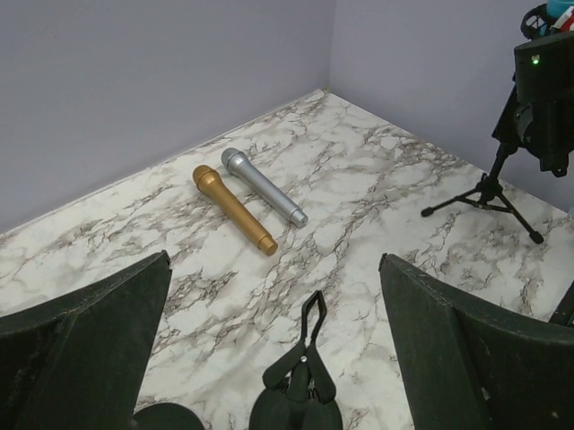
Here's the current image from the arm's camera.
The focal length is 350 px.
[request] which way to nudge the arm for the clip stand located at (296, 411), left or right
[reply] It's right for the clip stand located at (296, 411).
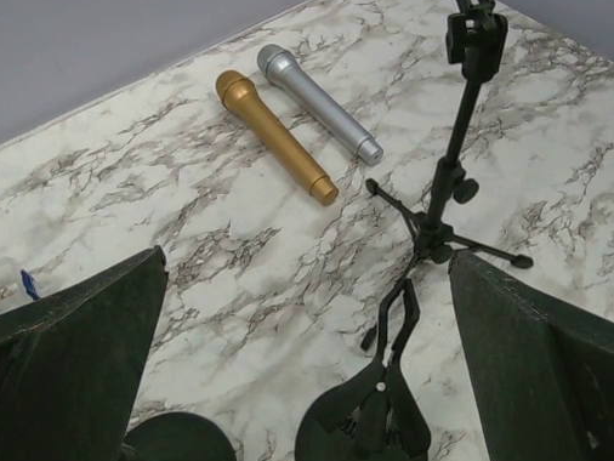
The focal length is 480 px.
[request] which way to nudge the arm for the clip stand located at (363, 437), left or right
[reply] It's right for the clip stand located at (363, 437).
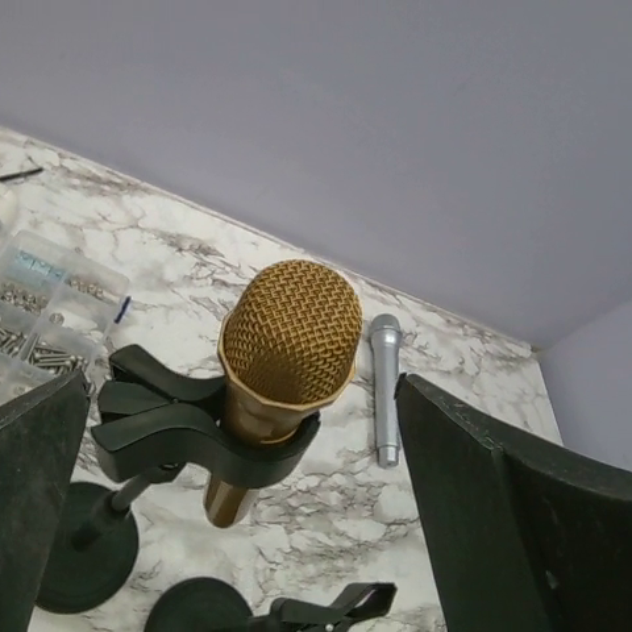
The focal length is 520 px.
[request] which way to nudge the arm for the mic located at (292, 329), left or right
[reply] It's right for the mic located at (292, 329).
